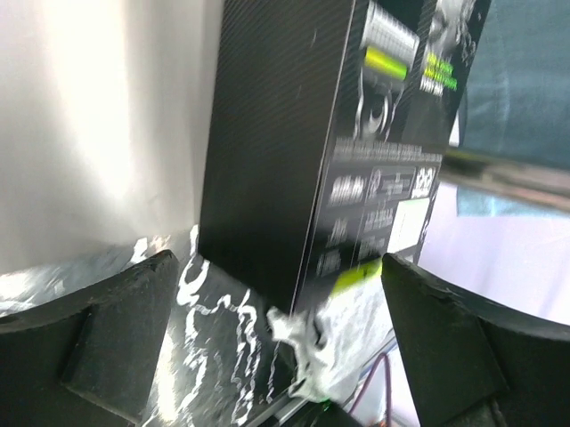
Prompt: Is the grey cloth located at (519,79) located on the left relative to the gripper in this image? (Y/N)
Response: N

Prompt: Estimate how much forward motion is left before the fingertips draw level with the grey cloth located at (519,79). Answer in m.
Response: ~0.103 metres

